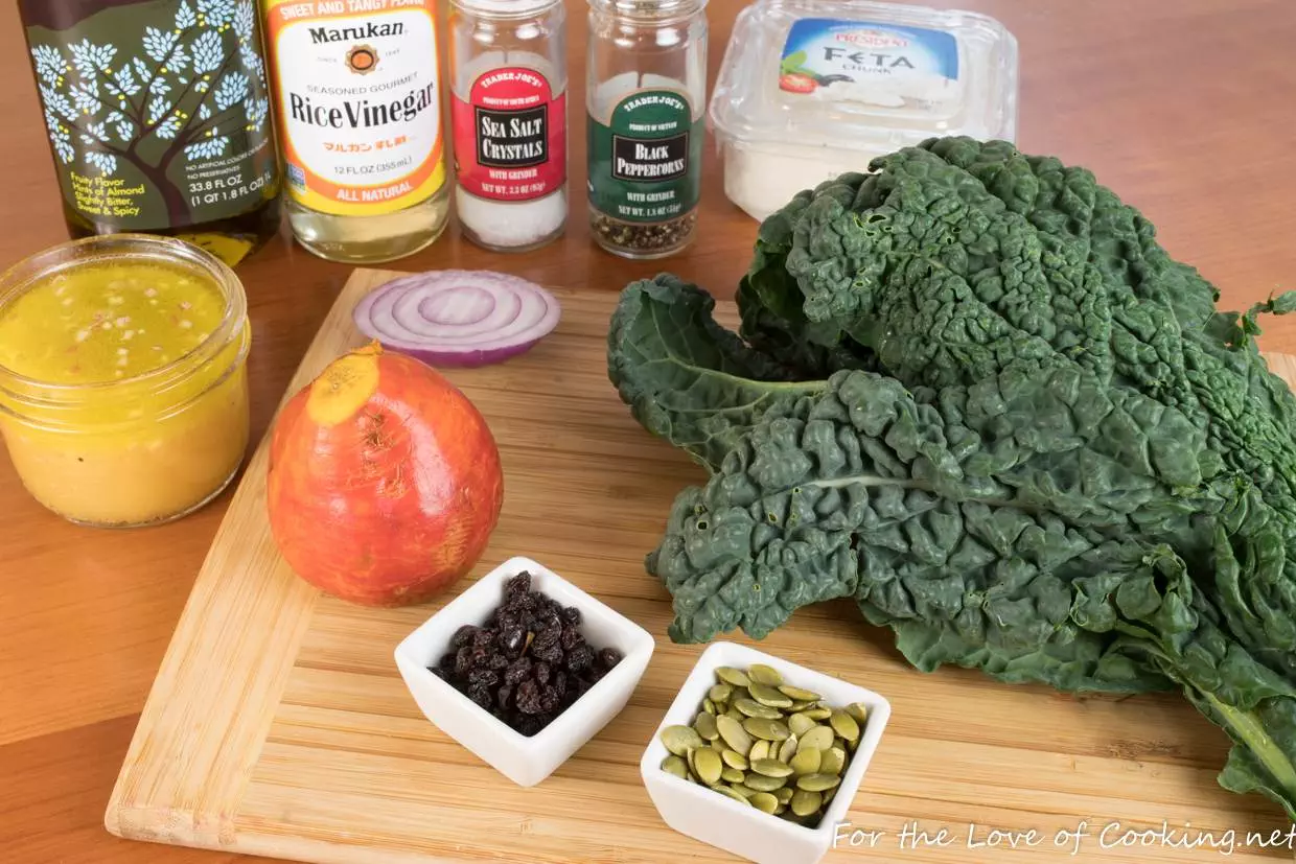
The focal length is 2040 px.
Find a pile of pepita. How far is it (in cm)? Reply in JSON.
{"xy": [767, 744], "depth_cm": 62.6}
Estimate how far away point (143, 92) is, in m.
0.784
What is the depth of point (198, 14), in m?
0.778
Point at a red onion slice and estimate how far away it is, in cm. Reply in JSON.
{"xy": [458, 317], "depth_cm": 81.2}
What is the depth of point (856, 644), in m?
0.697
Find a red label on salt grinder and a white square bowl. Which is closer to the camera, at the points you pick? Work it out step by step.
Red label on salt grinder: pixel (511, 136), depth: about 83.4 cm
White square bowl: pixel (496, 730), depth: about 62.8 cm
Depths: 62.8 < 83.4
Closer to the camera: white square bowl
